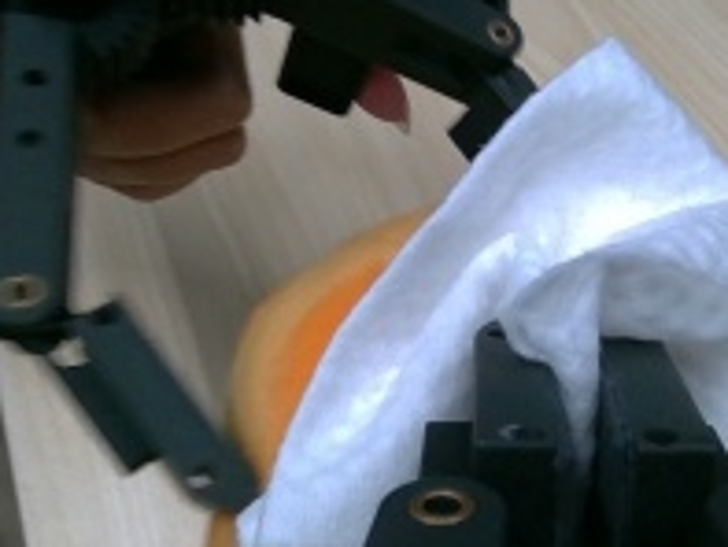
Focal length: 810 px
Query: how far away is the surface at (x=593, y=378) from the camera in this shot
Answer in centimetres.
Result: That's 8.6 cm.
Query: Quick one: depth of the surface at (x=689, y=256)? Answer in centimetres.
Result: It's about 8.4 cm away.
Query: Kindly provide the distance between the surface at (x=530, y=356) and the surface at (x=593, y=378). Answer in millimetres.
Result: Estimated: 7 mm.
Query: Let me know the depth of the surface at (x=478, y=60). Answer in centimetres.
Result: Its depth is about 16.3 cm.
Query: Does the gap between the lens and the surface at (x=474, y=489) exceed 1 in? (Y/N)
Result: Y.
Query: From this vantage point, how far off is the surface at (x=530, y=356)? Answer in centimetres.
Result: I'd say 8.7 cm.
